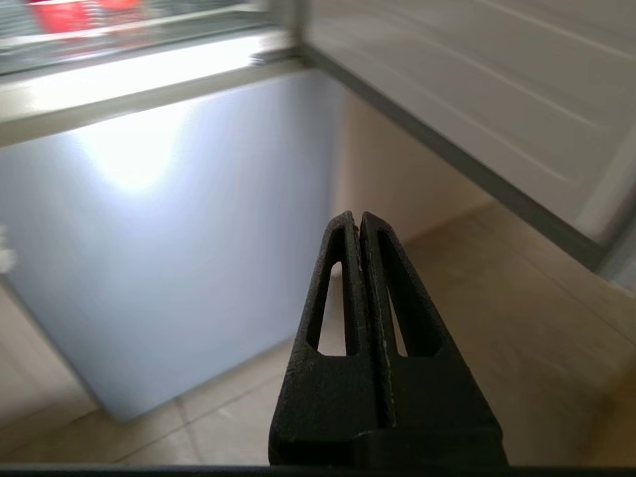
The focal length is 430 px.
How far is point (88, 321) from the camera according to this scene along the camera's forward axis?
79.5 cm

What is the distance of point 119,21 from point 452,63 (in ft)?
1.62

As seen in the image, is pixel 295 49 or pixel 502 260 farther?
pixel 502 260

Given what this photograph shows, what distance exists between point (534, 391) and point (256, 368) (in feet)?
2.55

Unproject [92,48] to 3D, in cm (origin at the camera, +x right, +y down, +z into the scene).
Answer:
(-32.6, -27.5, 61.6)

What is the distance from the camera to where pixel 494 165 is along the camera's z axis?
1.496ft

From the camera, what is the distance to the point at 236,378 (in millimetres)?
1181

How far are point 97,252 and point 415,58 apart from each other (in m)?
0.58

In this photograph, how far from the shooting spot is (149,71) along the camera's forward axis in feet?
2.12

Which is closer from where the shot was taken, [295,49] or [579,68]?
[579,68]

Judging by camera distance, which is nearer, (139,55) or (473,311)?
(139,55)

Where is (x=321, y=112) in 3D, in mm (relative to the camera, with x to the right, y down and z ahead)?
(6, -233, 788)

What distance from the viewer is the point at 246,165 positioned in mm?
767

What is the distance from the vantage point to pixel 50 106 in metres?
0.60

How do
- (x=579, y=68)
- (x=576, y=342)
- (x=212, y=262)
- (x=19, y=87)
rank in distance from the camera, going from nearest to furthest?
(x=579, y=68) → (x=19, y=87) → (x=212, y=262) → (x=576, y=342)

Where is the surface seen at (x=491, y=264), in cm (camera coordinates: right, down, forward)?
(60.5, 9.1, 148.6)

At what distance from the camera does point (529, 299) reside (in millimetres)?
1386

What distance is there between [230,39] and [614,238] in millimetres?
602

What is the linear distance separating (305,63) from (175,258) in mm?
428

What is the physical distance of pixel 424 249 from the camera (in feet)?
5.01

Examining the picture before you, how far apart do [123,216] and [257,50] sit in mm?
354

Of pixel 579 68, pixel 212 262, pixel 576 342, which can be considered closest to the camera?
pixel 579 68

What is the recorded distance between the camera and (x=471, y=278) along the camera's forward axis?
144.3 centimetres
